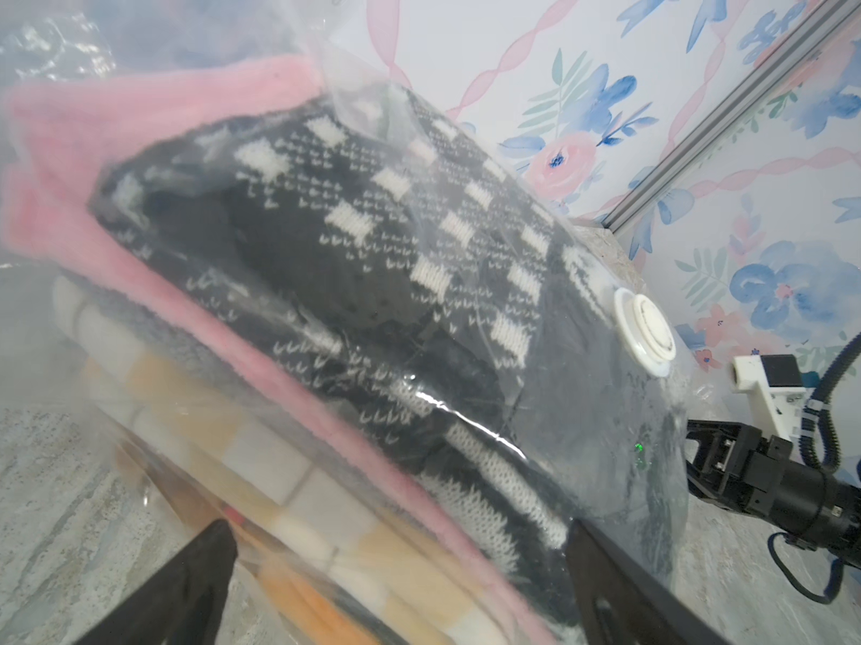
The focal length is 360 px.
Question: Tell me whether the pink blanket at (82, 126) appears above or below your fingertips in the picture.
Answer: In the picture, the pink blanket at (82, 126) is above the fingertips.

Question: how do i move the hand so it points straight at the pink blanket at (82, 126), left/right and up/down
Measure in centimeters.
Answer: That's 11.8 cm to the left and 9.0 cm up.

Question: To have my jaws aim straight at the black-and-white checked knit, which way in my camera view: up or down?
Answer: Needs to go up.

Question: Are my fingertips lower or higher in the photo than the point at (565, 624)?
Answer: In the photo, the fingertips appear higher than the point at (565, 624).

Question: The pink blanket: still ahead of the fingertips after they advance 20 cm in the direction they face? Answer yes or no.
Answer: no

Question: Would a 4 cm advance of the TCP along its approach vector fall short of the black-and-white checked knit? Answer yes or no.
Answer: yes

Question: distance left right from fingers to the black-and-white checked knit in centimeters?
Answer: It's 1.2 cm to the left.

